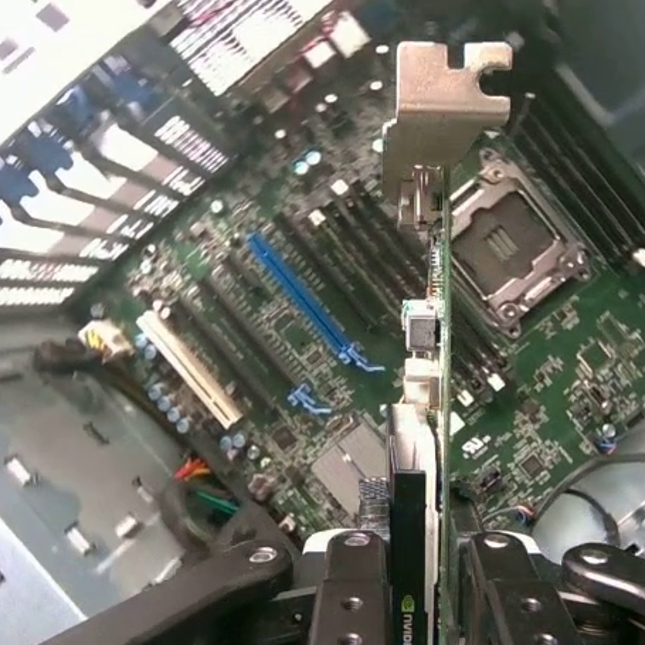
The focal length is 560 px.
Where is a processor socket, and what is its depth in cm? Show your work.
Pixel: (515, 248)
Edge pixels: (461, 189), (547, 295)
Size in the image = √((547 - 461)² + (295 - 189)²) = 136 px
True size ≈ 8.3 cm
Depth = focal length · true size / size in the image = 560 · 8.3 / 136 = 34.2 cm
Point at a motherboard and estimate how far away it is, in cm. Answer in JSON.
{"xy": [257, 311], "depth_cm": 34.9}
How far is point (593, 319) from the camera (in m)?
0.35
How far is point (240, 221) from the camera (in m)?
0.35
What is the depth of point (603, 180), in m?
0.34
